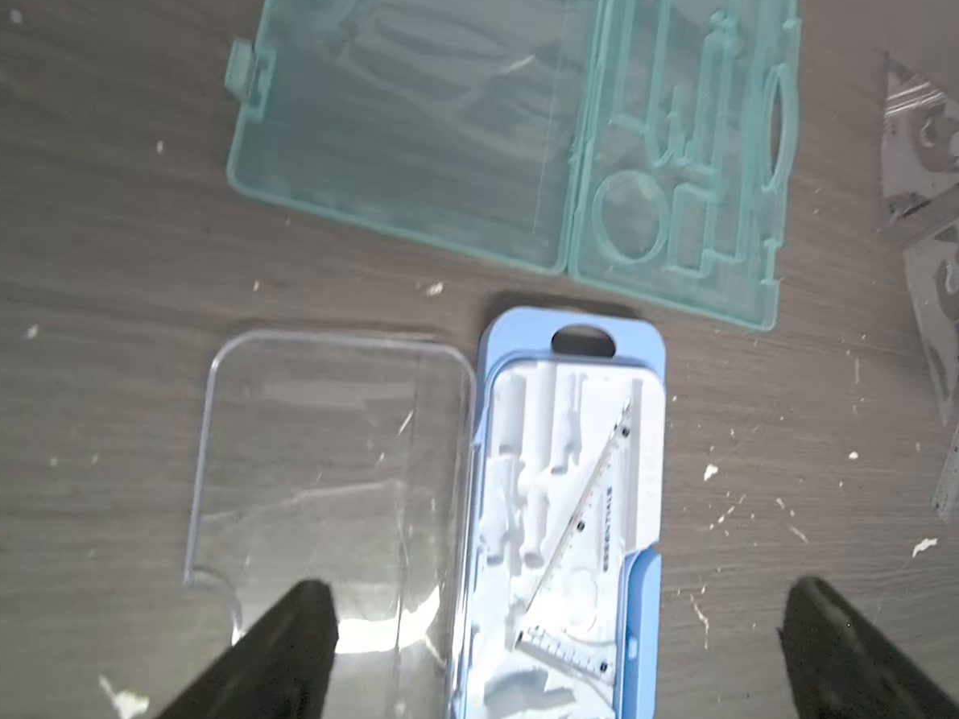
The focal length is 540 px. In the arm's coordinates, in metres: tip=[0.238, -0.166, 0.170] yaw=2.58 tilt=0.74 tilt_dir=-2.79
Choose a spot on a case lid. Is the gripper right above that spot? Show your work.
Case lid: pixel (334, 449)
Spot straight below the gripper: (366, 467)
Error right in the picture ≈ -0.012 m
Error up in the picture ≈ 0.008 m
Picture right, in the arm's axes = (cos(yaw), sin(yaw)) = (cos(2.58), sin(2.58)) = (-0.846, 0.533)
Picture up, in the arm's axes = (-sin(yaw), cos(yaw)) = (-0.533, -0.846)
Move = error right × picture right + error up × picture up = -0.012 × (-0.846, 0.533) + 0.008 × (-0.533, -0.846) = (0.006, -0.013) m
Goal = tip + move = (0.238, -0.166) + (0.006, -0.013) = (0.244, -0.179) m
Distance to move = √(0.006² + (-0.013)²) = 0.014 m
Lined up (within 0.02 m)? 0.014 < 0.02, so yes
